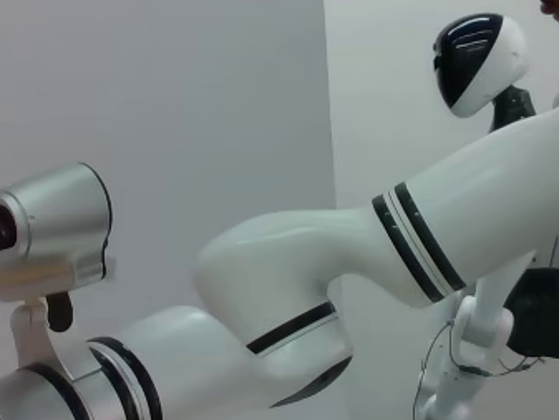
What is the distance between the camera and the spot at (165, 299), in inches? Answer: ~33 inches.
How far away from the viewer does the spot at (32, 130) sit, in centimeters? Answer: ~85 centimeters.
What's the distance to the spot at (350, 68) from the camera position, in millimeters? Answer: ~2651 millimeters.
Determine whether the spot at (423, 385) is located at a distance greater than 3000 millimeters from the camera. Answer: No.
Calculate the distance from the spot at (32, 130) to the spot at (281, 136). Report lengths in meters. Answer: ~0.21 meters.
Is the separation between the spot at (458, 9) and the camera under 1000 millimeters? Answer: No.
